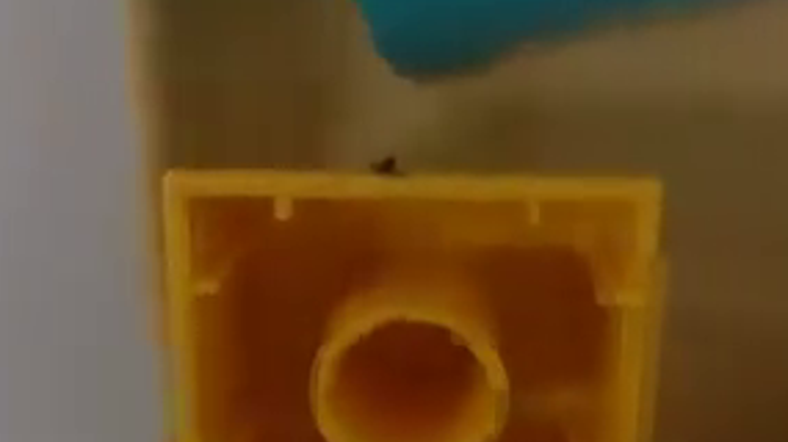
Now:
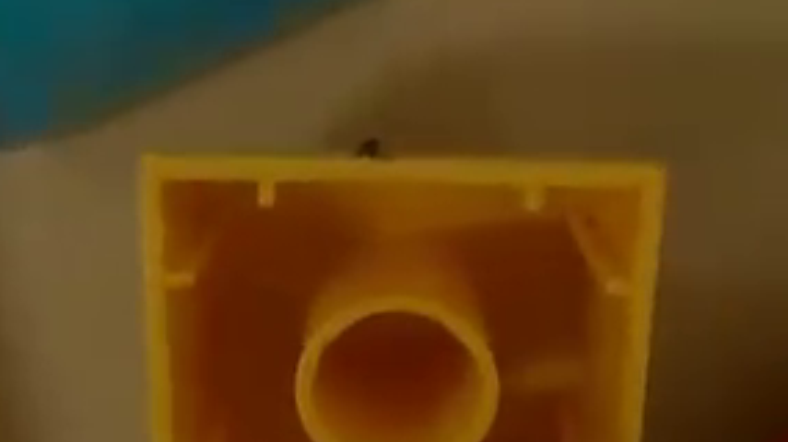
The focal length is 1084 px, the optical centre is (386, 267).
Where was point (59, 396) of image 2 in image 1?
hidden
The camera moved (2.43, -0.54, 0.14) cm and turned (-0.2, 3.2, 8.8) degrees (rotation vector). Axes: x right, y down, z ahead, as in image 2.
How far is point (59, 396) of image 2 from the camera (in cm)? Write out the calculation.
In image 1: hidden, so can't triangulate
Estimated depth: about 9.9 cm
